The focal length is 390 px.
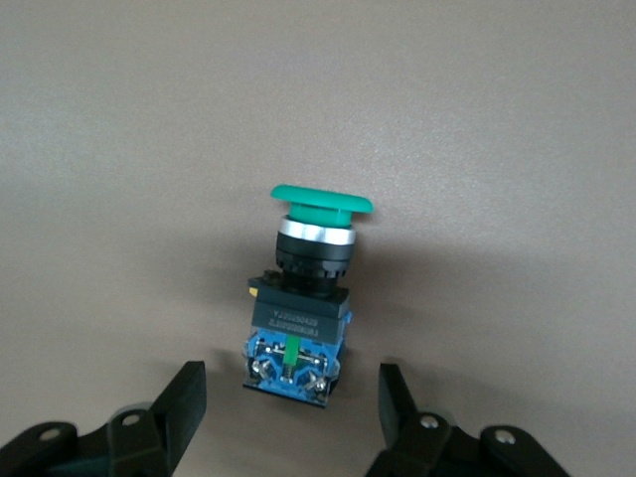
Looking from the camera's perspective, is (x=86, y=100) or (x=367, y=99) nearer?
(x=367, y=99)

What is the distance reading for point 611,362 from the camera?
5.80 inches

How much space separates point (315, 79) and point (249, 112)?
0.032 metres

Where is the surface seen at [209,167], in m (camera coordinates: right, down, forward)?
(-0.049, -0.032, 0.171)

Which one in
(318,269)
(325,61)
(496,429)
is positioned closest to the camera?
(496,429)

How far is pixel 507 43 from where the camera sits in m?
0.150

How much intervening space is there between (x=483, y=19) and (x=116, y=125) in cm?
16.5

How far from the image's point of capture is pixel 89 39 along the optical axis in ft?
0.584

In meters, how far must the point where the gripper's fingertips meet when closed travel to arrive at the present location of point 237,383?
0.028

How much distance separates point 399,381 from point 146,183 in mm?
138

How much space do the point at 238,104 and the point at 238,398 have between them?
0.131m

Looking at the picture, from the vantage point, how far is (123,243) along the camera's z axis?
0.178 m

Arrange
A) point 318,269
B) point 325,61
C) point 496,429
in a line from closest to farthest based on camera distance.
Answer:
point 496,429 → point 318,269 → point 325,61

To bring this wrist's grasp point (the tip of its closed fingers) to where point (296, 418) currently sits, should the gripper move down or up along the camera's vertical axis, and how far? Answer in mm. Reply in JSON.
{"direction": "down", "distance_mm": 19}

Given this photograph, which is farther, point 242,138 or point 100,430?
point 242,138

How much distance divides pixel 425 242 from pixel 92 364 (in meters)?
0.165

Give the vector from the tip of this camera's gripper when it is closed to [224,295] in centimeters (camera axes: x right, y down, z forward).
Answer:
(-3.2, -3.5, 0.8)

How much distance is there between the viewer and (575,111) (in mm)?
146

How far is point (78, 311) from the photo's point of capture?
18.3 centimetres

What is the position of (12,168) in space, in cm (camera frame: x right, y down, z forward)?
(-15.1, -3.5, 18.7)

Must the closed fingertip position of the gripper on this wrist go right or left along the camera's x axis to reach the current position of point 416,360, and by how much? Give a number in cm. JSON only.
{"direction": "right", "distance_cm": 5.1}

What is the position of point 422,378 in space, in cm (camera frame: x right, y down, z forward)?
(4.2, 5.7, 15.9)

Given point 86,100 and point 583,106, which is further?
point 86,100

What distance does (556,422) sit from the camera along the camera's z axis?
15.1cm

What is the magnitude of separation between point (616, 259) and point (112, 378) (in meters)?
0.223

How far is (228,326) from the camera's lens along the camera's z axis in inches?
6.76

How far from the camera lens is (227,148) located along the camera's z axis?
6.66 inches
